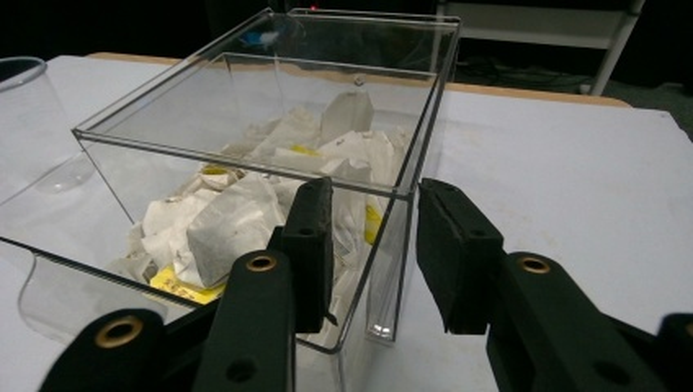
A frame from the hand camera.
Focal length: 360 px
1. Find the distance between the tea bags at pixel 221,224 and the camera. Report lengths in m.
~0.170 metres
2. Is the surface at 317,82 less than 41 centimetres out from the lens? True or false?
True
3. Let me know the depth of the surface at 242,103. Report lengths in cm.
~26.6 centimetres
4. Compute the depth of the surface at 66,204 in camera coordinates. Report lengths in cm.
~29.1 centimetres
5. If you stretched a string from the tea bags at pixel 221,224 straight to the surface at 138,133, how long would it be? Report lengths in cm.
~6.7 centimetres
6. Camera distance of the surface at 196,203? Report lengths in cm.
~18.7 centimetres
